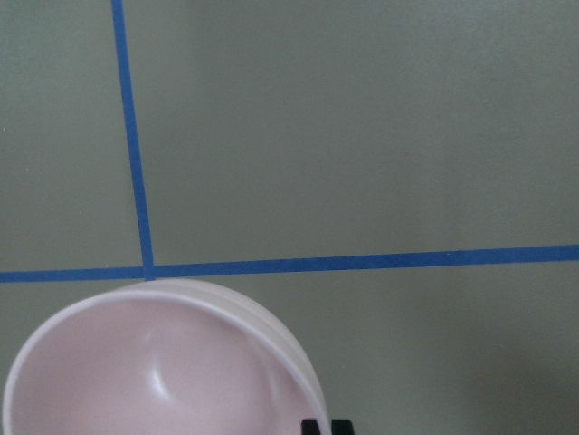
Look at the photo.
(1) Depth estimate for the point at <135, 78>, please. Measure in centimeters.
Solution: About 33.6 cm.
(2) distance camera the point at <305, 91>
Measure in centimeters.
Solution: About 30.1 cm.
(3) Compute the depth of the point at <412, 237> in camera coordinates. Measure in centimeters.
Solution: About 28.8 cm.
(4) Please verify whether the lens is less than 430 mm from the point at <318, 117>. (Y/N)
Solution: Y.
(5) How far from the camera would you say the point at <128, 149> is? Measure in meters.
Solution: About 0.342 m.
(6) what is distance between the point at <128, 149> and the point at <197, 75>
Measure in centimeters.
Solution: About 8.3 cm.
